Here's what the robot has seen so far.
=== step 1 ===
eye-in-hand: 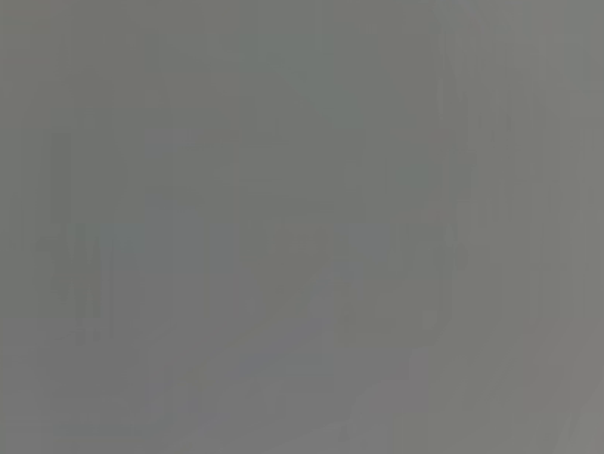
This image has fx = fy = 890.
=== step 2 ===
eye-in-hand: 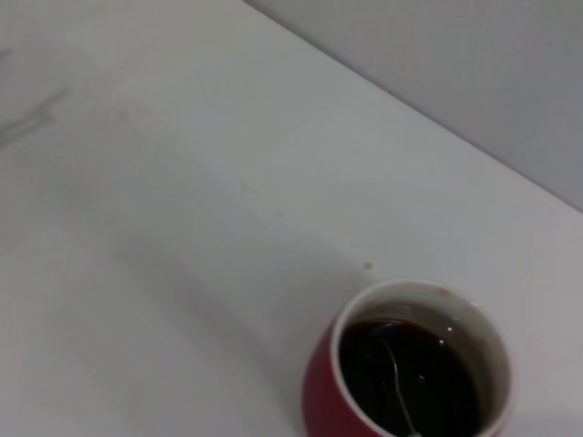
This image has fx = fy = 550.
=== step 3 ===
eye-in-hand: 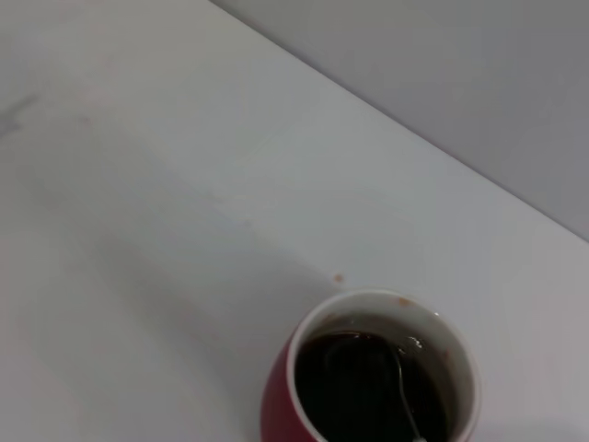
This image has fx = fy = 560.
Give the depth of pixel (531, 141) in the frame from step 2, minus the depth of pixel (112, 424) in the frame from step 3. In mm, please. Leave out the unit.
112

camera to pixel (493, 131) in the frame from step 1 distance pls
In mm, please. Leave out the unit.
464

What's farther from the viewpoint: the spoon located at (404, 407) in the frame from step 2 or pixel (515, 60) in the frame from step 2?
pixel (515, 60) in the frame from step 2

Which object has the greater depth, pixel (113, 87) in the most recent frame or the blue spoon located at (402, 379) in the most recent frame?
pixel (113, 87) in the most recent frame

